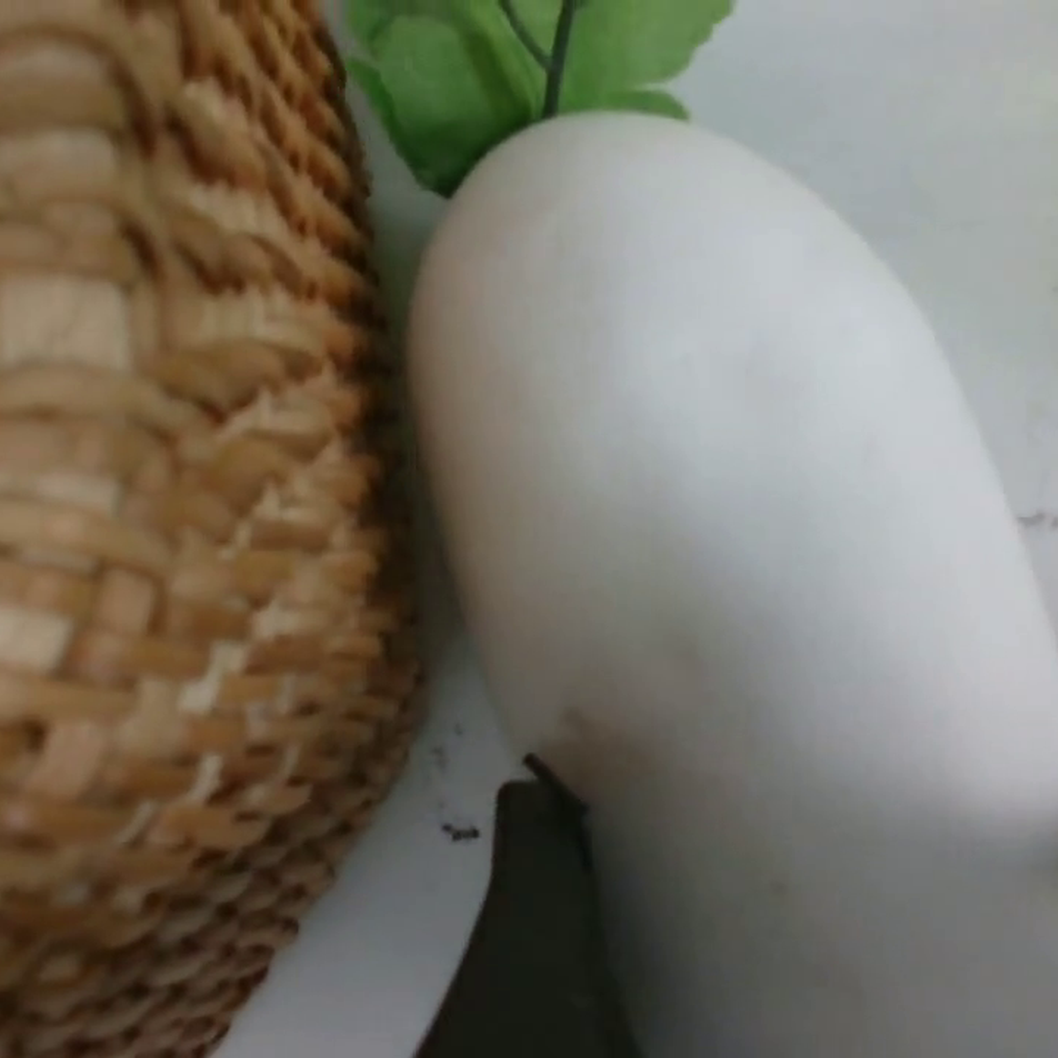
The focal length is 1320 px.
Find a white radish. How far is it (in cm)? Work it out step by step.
Position in the image: (753, 587)
Edges: (497, 703), (1018, 531)
Size in pixels = sqrt((1018 - 497)^2 + (703 - 531)^2) = 549 px
Real size ≈ 4.6 cm
Distance from the camera = focal length * real size / size in pixels = 1320 * 4.6 / 549 = 11.1 cm
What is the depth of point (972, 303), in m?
0.164
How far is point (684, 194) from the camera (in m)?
0.117
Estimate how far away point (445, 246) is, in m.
0.125
